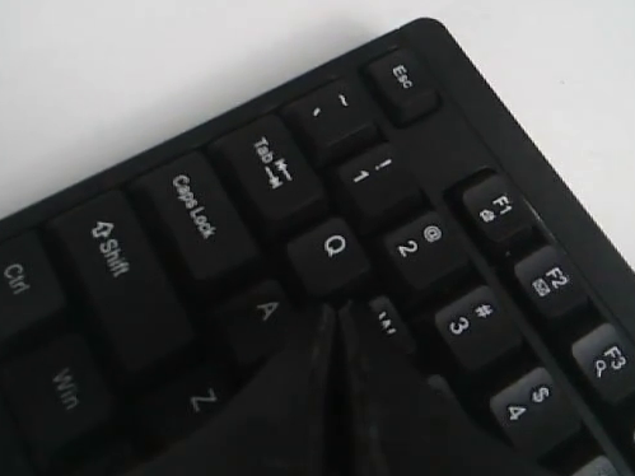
**Question:** Is the point at (322, 46) at less than 7 cm from the camera? True or false?
**Answer:** False.

**Question:** how far away is the point at (387, 411) from the camera in this shot
**Answer:** About 7.8 cm.

**Question:** Tell which is farther away: the point at (278, 206) or the point at (594, 215).
**Answer:** The point at (594, 215).

**Question:** What depth does the camera see the point at (118, 457) at?
**Answer:** About 12.0 cm.

**Question:** The point at (241, 80) nearer to the lens than the point at (355, 239)? True or false?
**Answer:** False.

**Question:** Give an estimate of the distance between the point at (387, 411) and the point at (355, 239).
**Answer:** About 6.1 cm.

**Question:** What's the length of the vector from the point at (278, 206) to the point at (322, 46)?
**Answer:** About 6.2 cm.

